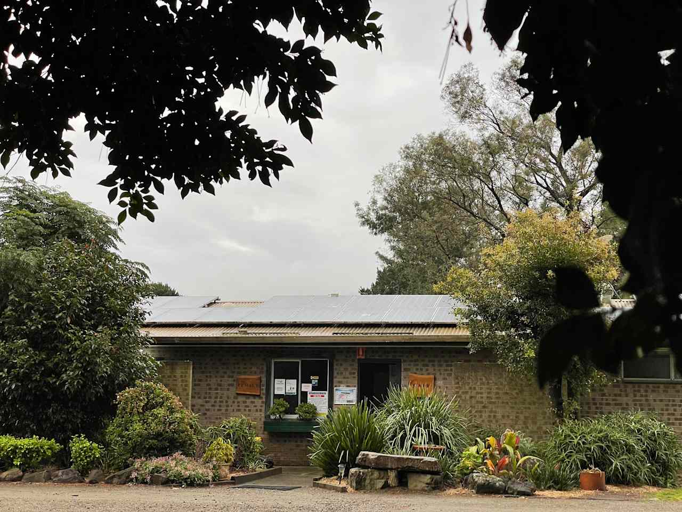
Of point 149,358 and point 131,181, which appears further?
point 149,358

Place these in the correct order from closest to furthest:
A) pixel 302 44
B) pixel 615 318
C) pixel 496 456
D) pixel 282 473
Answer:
pixel 615 318, pixel 302 44, pixel 496 456, pixel 282 473

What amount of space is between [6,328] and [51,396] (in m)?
1.49

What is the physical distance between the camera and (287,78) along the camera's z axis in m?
4.75

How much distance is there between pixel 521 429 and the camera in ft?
43.1

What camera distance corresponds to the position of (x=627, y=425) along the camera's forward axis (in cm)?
1195

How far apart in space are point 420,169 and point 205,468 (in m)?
18.3

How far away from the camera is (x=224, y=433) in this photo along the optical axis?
520 inches

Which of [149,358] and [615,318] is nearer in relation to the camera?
[615,318]

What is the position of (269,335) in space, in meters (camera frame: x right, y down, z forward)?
(-1.46, 1.61, 15.38)

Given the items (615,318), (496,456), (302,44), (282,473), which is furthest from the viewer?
(282,473)

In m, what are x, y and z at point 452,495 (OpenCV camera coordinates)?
(1.55, 3.32, 10.45)

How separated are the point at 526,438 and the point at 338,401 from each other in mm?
4288

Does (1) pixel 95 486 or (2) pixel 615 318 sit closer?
(2) pixel 615 318

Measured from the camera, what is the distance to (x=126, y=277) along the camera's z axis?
14211 millimetres

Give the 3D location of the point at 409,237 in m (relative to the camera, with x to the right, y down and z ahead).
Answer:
(2.67, -0.72, 29.39)

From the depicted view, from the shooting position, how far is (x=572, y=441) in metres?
11.5

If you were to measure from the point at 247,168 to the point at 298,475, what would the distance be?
9159mm

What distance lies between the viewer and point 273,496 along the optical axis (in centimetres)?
1035

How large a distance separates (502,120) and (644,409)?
1466cm

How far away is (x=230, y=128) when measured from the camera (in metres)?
5.27

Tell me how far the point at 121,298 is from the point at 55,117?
9.10 m

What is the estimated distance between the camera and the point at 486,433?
12.9 metres
